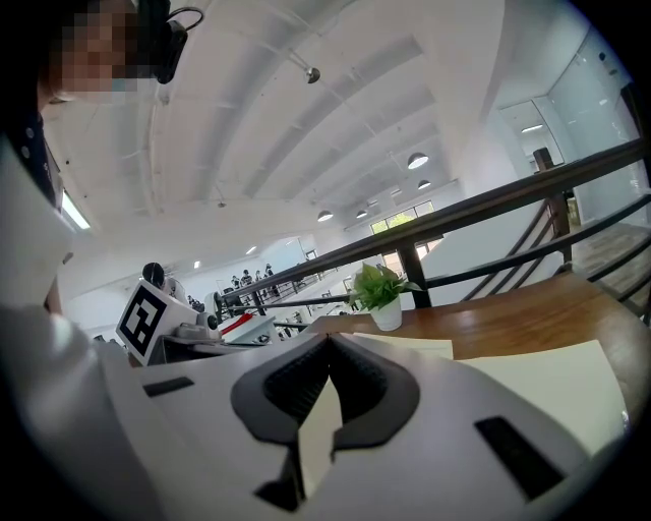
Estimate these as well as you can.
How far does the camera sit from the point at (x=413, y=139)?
331.7 centimeters
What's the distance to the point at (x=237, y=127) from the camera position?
191.0 centimeters
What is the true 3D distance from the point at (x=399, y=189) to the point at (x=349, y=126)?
333.3 centimeters
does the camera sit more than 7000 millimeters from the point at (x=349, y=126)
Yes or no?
no
